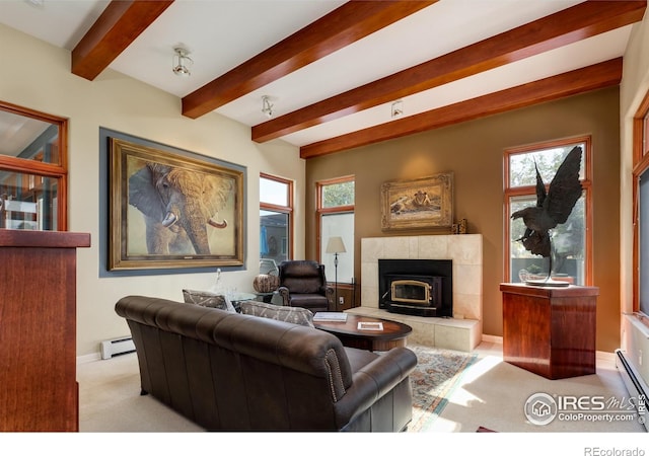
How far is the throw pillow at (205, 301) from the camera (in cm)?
251.0
